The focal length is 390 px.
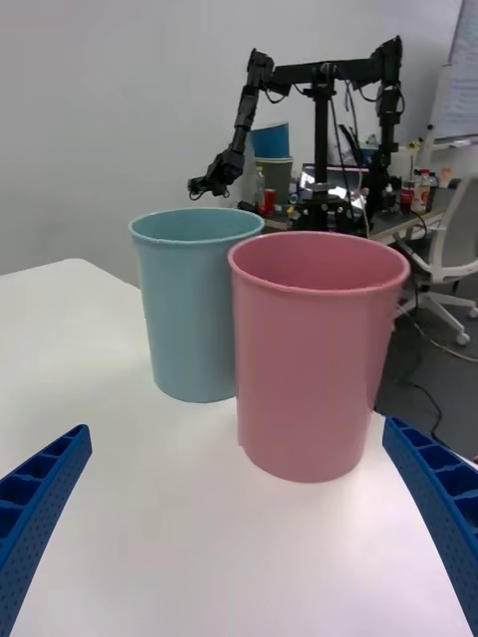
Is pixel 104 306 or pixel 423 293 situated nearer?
pixel 104 306

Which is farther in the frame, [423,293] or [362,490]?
[423,293]

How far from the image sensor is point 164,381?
52.9 centimetres

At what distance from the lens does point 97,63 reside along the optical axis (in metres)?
1.384

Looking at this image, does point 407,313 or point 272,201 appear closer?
point 272,201

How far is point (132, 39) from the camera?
1.443m

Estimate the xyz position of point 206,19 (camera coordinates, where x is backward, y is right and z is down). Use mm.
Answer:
(-1621, -119, -1272)

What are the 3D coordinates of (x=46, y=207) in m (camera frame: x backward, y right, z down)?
(-1.419, -0.691, -0.418)

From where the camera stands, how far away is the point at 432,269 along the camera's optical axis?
209.3 cm

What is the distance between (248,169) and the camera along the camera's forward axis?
200.1cm

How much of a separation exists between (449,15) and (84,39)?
3.054 metres

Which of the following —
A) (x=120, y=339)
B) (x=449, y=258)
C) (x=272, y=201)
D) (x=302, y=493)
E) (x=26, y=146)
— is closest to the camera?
(x=302, y=493)

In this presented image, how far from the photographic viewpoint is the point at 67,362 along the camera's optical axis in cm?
60.4

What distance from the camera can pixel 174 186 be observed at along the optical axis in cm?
177.8

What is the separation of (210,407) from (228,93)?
1.760 m

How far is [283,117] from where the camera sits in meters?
2.092

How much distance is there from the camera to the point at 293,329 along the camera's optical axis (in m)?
0.319

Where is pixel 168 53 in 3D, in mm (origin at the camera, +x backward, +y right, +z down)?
(-1555, -267, -1082)

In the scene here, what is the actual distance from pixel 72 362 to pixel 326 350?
1.425ft

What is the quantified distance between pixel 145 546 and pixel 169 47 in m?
1.786

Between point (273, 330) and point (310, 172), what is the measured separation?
177.1 centimetres

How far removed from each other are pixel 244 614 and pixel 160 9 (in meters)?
1.876

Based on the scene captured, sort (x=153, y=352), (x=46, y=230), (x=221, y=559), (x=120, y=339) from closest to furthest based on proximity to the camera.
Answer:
(x=221, y=559) < (x=153, y=352) < (x=120, y=339) < (x=46, y=230)
